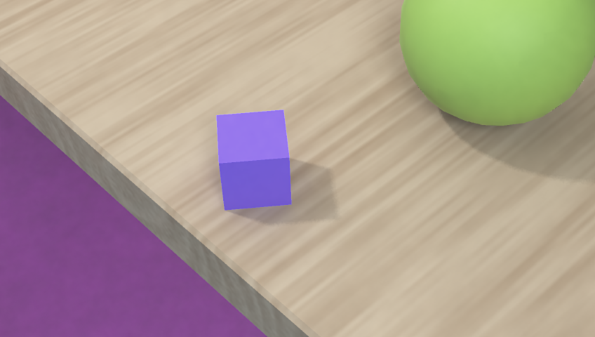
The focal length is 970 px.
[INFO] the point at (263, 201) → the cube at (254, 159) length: 2 cm
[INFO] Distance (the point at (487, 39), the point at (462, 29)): 1 cm
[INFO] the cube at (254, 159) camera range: 36 cm
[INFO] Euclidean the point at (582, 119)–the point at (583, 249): 7 cm
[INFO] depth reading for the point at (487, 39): 36 cm
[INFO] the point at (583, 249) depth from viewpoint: 36 cm
